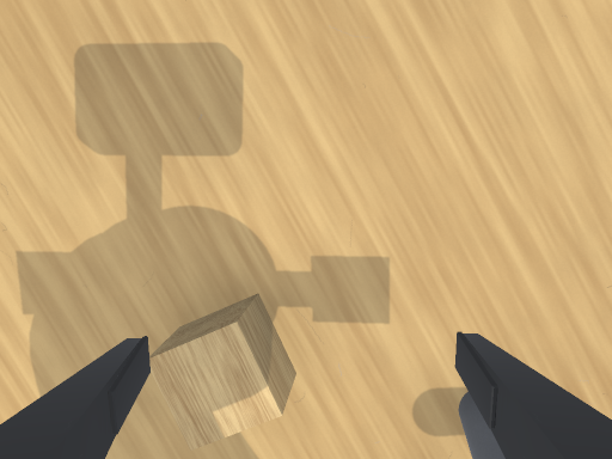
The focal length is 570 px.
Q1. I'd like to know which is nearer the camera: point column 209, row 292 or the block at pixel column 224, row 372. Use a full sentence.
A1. In the depth comparison of point column 209, row 292 and the block at pixel column 224, row 372, the closer one is the block at pixel column 224, row 372.

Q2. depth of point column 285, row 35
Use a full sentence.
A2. Point column 285, row 35 appears at a camera distance of 262 millimetres.

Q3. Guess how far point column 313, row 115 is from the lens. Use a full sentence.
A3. The camera sees point column 313, row 115 at a depth of 267 millimetres.

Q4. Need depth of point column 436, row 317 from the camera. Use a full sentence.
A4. Point column 436, row 317 appears at a camera distance of 275 millimetres.

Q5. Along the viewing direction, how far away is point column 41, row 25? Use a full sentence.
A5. The scene depth at point column 41, row 25 is 275 millimetres.

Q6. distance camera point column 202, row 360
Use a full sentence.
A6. Point column 202, row 360 lies at roughly 244 millimetres from the camera.

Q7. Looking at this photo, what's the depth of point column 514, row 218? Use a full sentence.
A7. The estimated depth of point column 514, row 218 from the camera is 263 millimetres.

